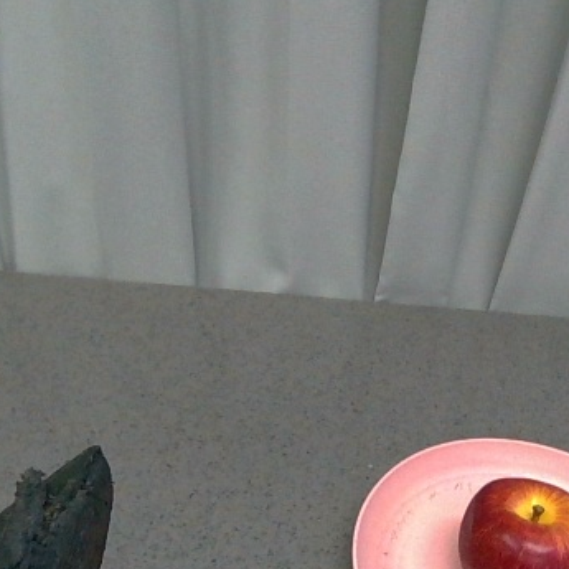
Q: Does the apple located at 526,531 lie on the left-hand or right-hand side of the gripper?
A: Right
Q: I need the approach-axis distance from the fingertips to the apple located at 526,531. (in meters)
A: 0.185m
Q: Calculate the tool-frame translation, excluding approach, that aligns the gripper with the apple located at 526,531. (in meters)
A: Right by 0.105m, then down by 0.201m
